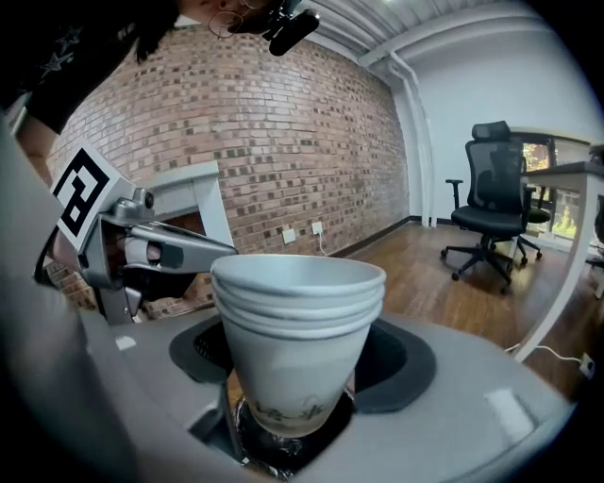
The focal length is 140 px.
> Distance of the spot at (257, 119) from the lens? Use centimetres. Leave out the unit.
72.4
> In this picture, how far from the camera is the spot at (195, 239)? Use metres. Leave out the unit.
0.112
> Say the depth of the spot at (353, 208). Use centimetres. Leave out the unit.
124.3
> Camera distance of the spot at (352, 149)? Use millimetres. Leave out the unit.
1133
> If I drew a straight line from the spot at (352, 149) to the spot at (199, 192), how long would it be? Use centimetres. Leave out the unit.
132.1
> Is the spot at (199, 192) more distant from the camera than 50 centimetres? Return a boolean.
False
